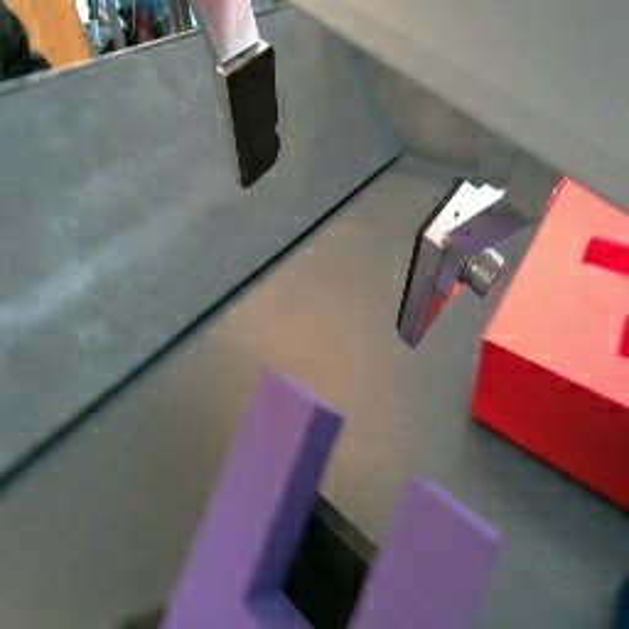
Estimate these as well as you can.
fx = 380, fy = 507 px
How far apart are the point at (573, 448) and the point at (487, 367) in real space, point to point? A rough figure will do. 6 centimetres
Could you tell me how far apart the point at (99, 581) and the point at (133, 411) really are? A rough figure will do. 10 centimetres
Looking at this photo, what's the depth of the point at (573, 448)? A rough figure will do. 21 centimetres
